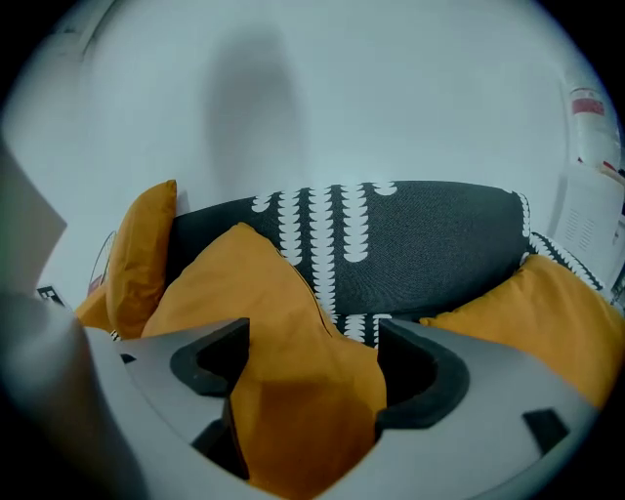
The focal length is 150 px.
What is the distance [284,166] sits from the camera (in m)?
0.308

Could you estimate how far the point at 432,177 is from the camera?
265 mm

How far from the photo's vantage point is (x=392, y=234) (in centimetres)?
26.4

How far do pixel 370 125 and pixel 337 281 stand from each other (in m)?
0.338

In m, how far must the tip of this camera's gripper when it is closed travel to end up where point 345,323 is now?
0.273

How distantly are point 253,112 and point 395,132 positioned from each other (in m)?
0.310

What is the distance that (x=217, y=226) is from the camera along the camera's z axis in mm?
340

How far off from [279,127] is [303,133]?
0.177 ft

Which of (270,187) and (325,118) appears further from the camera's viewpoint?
(270,187)

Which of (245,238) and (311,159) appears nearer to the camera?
(245,238)

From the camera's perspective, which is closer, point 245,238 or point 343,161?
point 245,238

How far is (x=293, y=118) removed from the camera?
0.254 m

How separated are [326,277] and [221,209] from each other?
31.1cm

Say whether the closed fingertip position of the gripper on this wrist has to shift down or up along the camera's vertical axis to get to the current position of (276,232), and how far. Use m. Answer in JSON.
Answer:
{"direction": "up", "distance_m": 0.081}

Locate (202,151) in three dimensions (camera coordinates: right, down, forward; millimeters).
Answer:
(-287, -252, 304)

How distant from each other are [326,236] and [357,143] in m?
0.209

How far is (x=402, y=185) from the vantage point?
0.261 m

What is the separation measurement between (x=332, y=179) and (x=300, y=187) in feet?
0.246

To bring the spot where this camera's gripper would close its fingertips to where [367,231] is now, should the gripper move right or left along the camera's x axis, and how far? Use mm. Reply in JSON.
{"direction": "right", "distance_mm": 118}

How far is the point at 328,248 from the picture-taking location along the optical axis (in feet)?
0.969

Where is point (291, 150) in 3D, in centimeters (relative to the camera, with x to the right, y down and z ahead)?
(-4.0, -20.8, 28.9)

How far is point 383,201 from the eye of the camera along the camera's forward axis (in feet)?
0.861

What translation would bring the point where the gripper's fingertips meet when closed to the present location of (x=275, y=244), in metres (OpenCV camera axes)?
(-0.066, -0.056, 0.206)

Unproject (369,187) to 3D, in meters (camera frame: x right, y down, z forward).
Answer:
(0.119, -0.118, 0.273)

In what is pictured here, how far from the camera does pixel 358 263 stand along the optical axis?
291 millimetres
